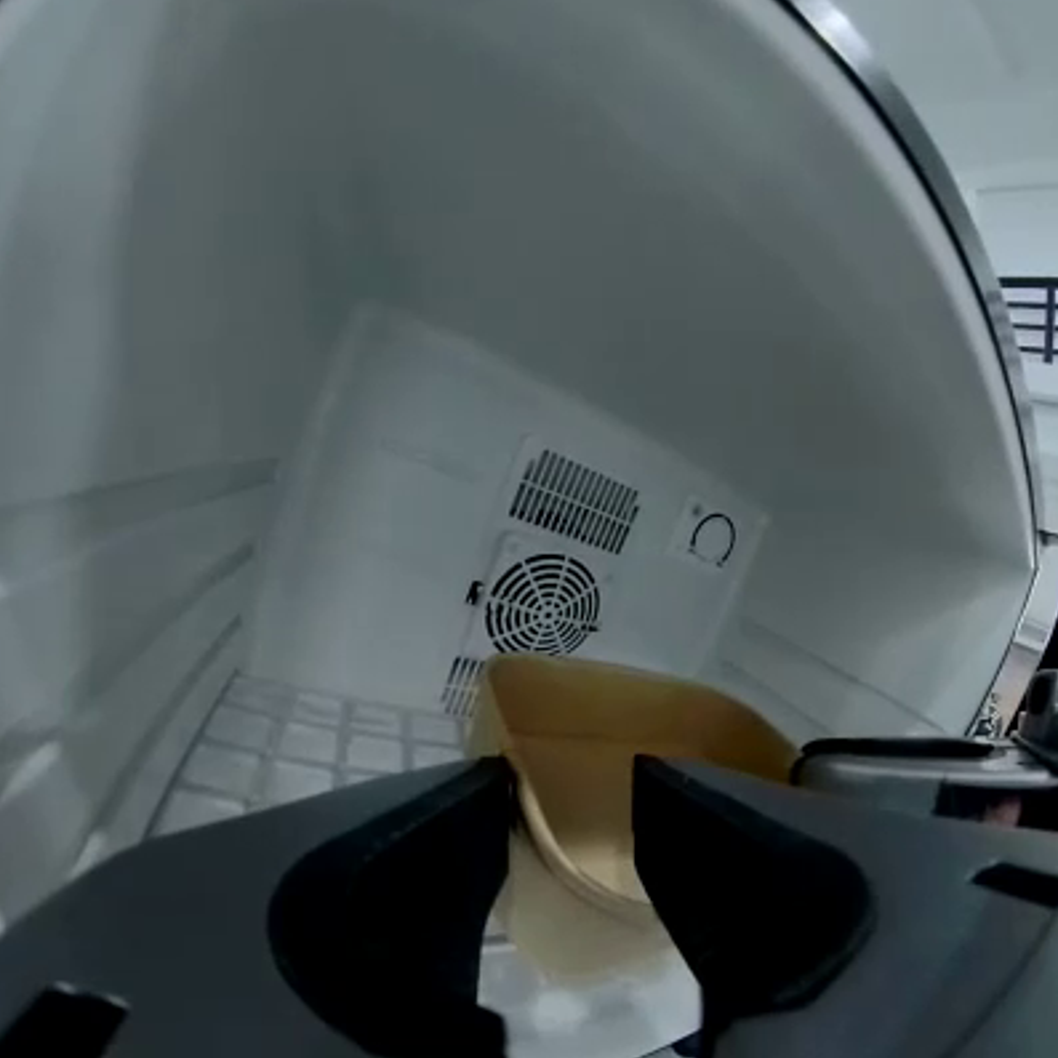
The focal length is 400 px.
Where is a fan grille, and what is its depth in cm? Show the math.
Location: (544, 603)
Edges: (486, 604), (598, 604)
Size in the image = 598 - 486 = 112 px
Real size ~ 7.7 cm
Depth = focal length * real size / size in the image = 400 * 7.7 / 112 = 27.5 cm
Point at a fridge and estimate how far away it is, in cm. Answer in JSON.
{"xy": [374, 273], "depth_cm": 15.3}
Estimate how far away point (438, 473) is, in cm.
22.7
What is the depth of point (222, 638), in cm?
15.6
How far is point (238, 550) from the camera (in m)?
0.153
